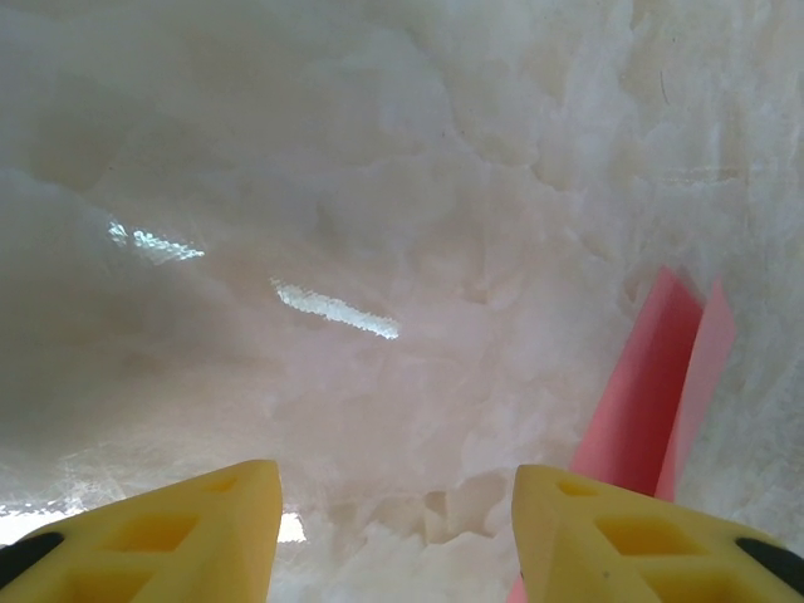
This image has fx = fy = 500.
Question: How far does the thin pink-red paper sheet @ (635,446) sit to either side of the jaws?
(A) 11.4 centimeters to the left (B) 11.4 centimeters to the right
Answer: B

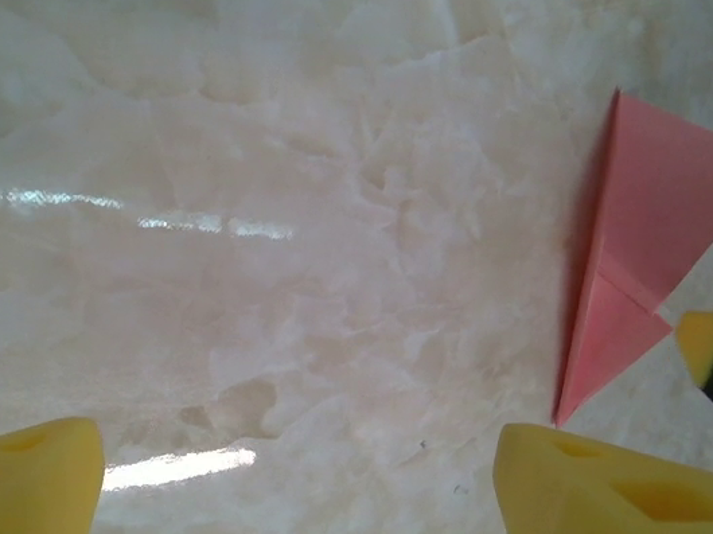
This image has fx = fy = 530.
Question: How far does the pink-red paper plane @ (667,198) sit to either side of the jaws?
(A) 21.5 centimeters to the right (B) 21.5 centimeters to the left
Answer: A

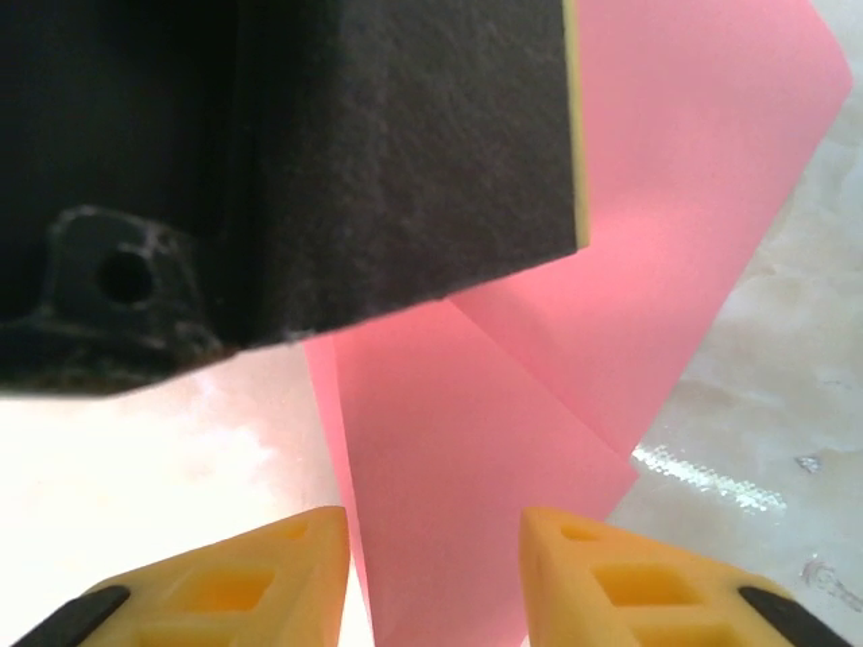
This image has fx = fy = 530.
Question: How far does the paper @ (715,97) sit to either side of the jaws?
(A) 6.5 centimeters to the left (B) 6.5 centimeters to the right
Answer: B

